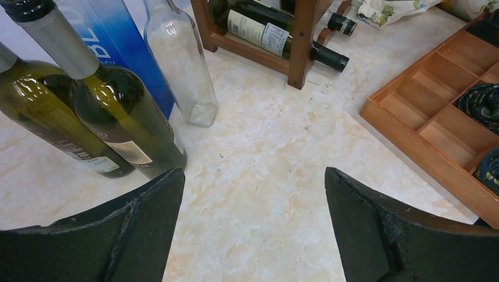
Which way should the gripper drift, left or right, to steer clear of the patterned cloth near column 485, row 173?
left
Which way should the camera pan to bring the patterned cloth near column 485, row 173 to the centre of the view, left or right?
right
